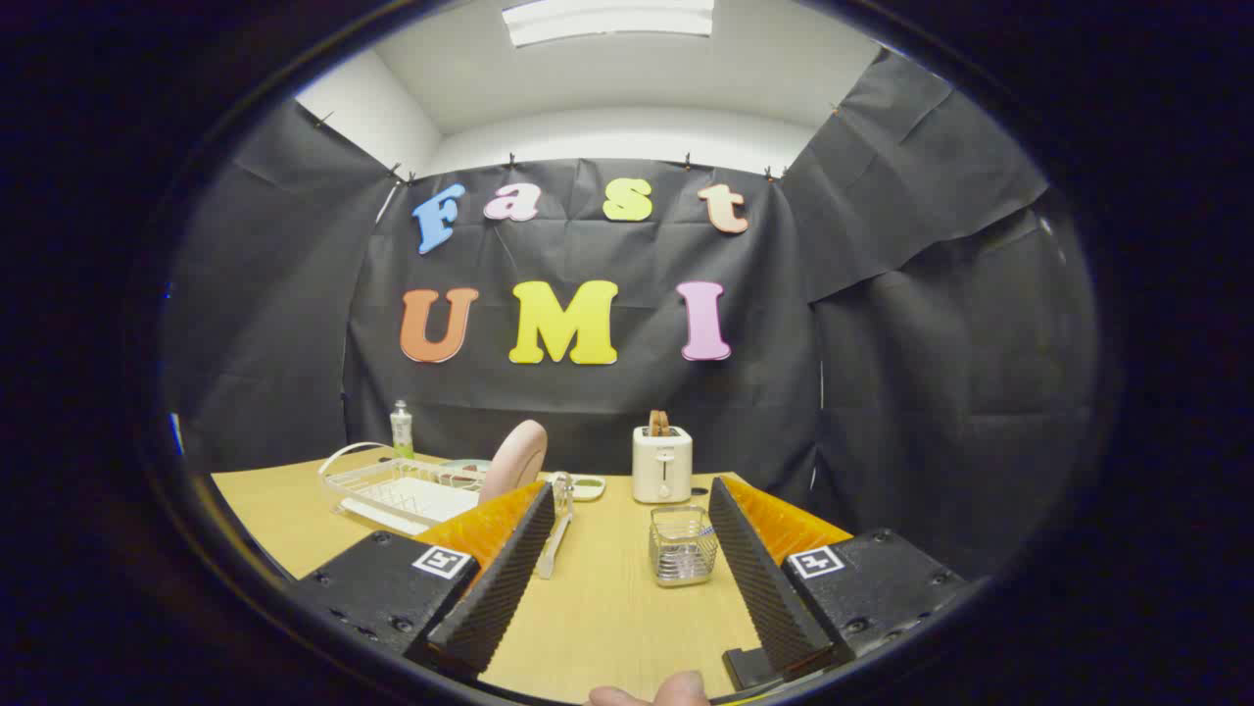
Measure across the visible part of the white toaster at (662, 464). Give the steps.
Real span ≈ 11.7 cm
Opposite edges: (632, 464), (691, 464)
Span in pixels = 691 - 632 = 59 px
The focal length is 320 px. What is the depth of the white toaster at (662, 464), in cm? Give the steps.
Depth = focal length * real span / span in pixels = 320 * 11.7 / 59 = 63.5 cm
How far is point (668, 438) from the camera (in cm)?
60.4
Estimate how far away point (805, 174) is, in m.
0.882
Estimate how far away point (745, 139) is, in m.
1.188
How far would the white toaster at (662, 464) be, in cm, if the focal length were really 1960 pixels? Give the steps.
Depth = focal length * real span / span in pixels = 1960 * 11.7 / 59 = 388.7 cm
